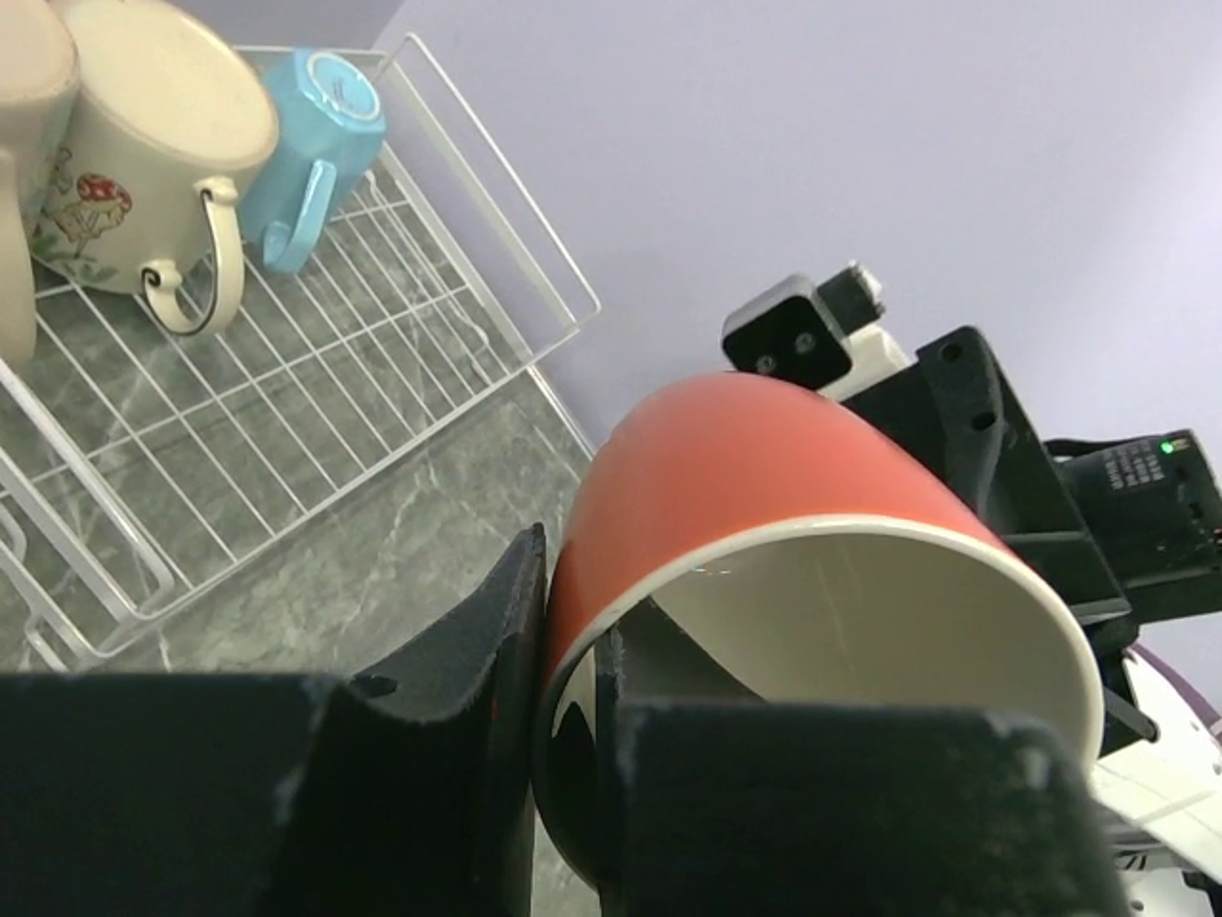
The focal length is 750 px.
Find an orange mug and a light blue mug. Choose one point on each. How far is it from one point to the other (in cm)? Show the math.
Orange mug: pixel (821, 564), depth ≈ 16.8 cm
Light blue mug: pixel (333, 123), depth ≈ 42.7 cm
Gap in the image plane ≈ 30.0 cm
Depth gap = 42.7 - 16.8 = 25.9 cm
Distance = sqrt(gap in the image plane^2 + depth gap^2) = sqrt(30.0^2 + 25.9^2) = 39.6 cm
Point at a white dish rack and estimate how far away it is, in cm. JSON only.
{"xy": [163, 457], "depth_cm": 42.9}
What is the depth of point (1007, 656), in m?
0.121
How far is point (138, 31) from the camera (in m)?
0.346
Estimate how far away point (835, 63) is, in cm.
56.3
